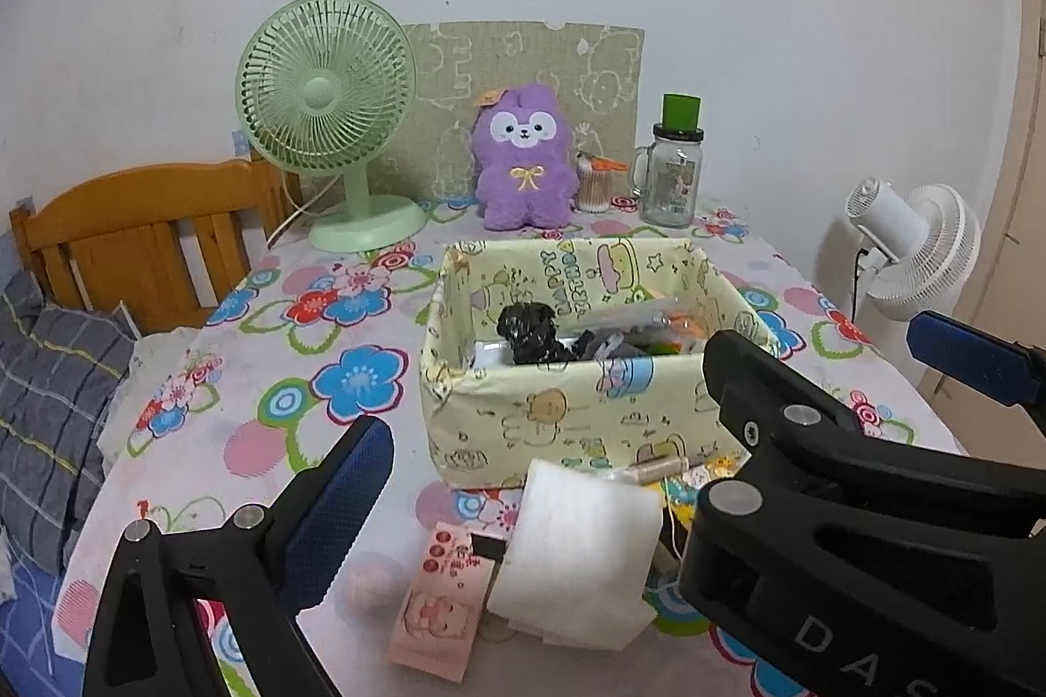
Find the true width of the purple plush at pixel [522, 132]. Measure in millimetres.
120mm.
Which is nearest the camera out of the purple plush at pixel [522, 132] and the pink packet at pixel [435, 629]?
The pink packet.
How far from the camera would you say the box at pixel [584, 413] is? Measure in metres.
0.228m.
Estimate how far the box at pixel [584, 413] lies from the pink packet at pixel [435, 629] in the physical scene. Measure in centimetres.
13.9cm.
